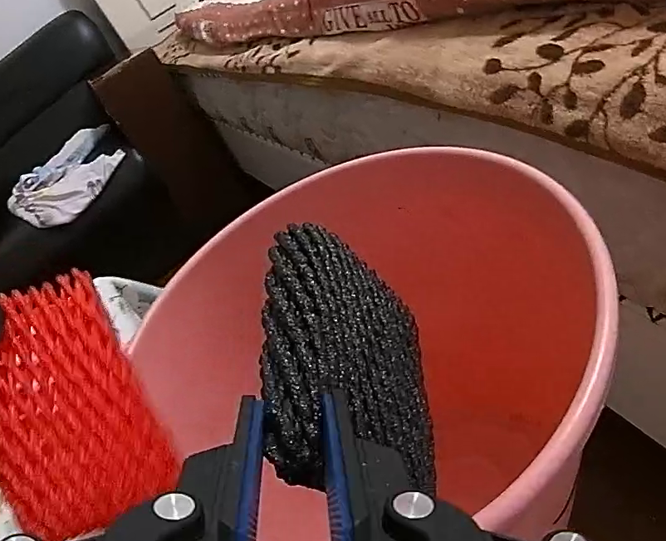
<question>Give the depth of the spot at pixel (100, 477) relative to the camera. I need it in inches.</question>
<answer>Estimated at 5.6 in.</answer>
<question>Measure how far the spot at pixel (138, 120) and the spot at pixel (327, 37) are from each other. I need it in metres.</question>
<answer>About 0.731 m apart.</answer>
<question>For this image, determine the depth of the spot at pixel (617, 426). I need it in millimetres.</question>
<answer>Maybe 518 mm.</answer>
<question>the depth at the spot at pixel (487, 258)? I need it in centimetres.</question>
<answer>Approximately 25.8 cm.</answer>
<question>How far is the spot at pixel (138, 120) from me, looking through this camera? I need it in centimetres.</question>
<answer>Roughly 116.7 cm from the viewpoint.</answer>
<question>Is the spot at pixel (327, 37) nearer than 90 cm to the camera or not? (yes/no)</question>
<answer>yes</answer>
